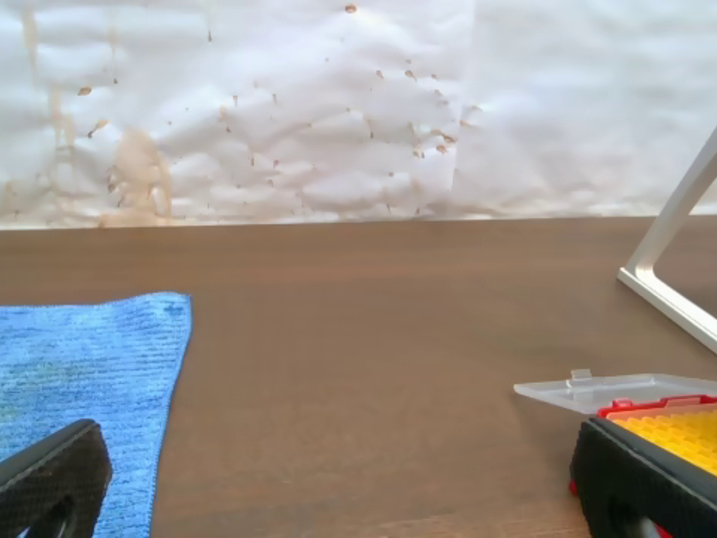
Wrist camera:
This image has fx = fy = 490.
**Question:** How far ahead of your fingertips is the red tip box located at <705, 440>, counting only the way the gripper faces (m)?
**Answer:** approx. 0.131 metres

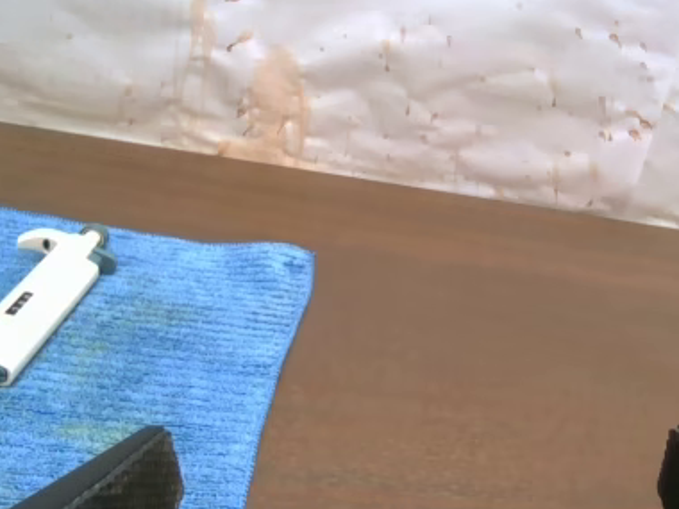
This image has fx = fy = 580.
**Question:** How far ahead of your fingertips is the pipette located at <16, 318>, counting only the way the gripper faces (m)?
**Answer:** approx. 0.180 metres

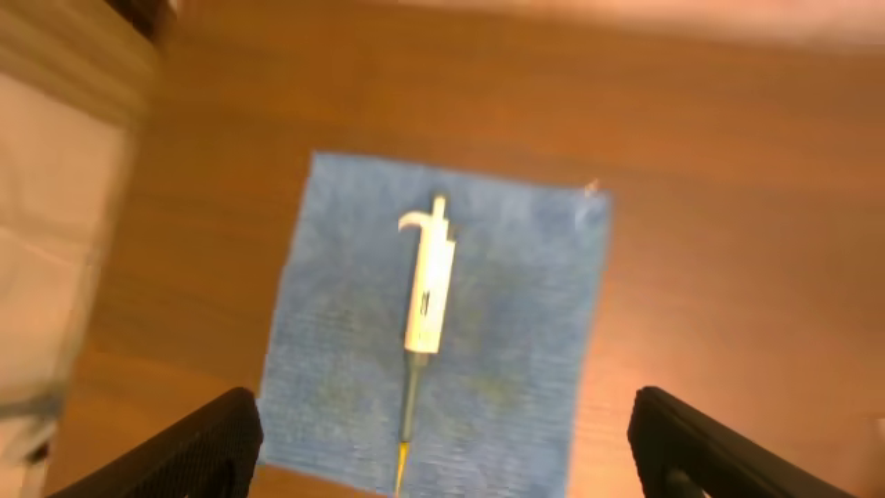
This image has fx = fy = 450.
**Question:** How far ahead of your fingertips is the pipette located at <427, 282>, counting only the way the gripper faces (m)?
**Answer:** approx. 0.278 metres

